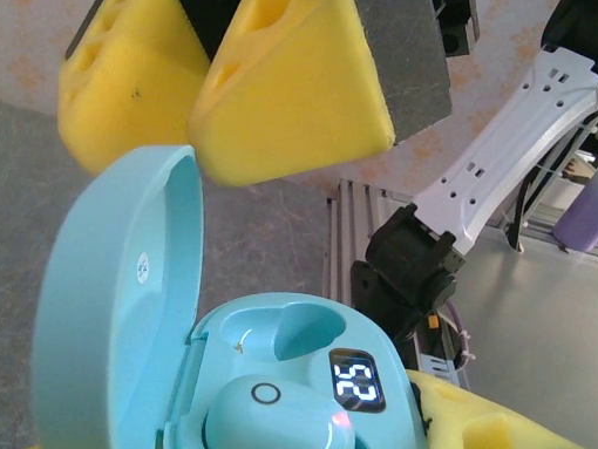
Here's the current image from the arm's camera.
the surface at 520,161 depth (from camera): 40.8 cm.
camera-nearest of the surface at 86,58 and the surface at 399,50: The surface at 399,50.
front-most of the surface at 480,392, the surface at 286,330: The surface at 286,330.
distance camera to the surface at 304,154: 9.0 cm.
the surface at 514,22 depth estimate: 63.1 cm.
